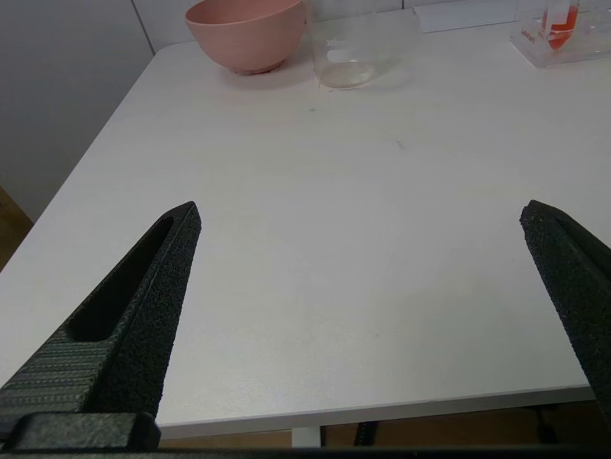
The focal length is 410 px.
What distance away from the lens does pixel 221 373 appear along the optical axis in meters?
0.236

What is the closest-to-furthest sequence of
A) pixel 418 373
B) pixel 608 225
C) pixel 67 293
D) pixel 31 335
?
pixel 418 373, pixel 608 225, pixel 31 335, pixel 67 293

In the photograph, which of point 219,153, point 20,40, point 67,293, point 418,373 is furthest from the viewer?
point 20,40

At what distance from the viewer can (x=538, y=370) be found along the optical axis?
0.203 metres

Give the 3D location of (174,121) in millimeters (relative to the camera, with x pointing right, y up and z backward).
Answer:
(-142, 118, -458)

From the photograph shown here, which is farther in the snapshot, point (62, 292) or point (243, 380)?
point (62, 292)

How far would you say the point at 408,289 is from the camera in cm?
25.2

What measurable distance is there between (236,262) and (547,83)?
339 millimetres

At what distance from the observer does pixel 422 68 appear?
442 mm

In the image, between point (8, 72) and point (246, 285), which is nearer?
point (246, 285)

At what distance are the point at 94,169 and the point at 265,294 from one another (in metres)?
0.254

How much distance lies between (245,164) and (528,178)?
0.774ft

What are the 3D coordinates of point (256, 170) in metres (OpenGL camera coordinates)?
(-0.042, 0.052, -0.367)

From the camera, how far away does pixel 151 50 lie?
67.3 cm

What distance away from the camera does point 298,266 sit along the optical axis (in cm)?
28.1

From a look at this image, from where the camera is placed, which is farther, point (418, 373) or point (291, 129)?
point (291, 129)

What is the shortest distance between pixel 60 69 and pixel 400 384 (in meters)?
0.746

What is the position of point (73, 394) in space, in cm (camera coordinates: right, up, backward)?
(-3.6, -2.6, -6.6)

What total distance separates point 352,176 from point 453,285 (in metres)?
0.131

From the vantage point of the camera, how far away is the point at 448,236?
27.5 centimetres

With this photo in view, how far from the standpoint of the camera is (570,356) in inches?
8.00

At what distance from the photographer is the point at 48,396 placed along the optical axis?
0.216 ft

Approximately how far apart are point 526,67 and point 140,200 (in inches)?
15.83
